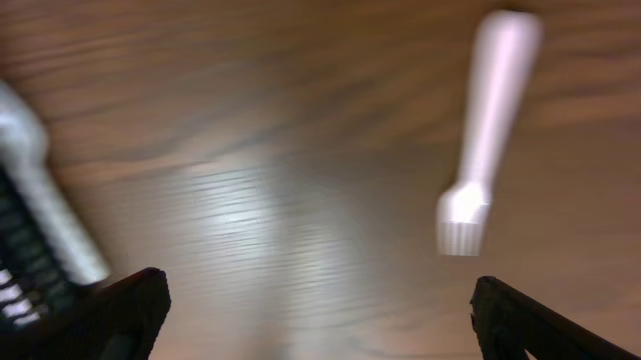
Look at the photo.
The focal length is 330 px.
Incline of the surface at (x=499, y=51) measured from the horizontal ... 6°
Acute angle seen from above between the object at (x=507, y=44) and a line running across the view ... 89°
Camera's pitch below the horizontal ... 64°
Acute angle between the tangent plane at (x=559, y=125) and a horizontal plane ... 0°
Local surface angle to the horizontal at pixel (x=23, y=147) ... 11°
